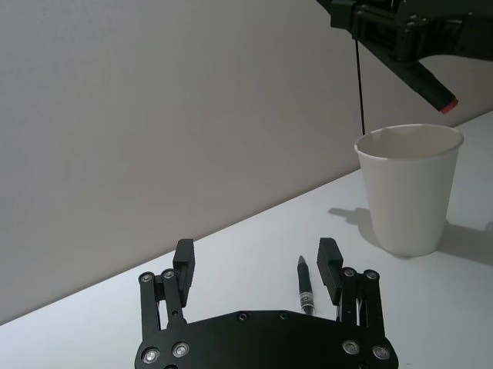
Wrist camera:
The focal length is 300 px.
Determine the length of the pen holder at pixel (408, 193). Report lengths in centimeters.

~13.4 cm

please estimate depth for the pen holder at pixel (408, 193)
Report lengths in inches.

~10.6 in

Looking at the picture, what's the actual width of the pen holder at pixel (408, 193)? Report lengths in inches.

~3.0 in

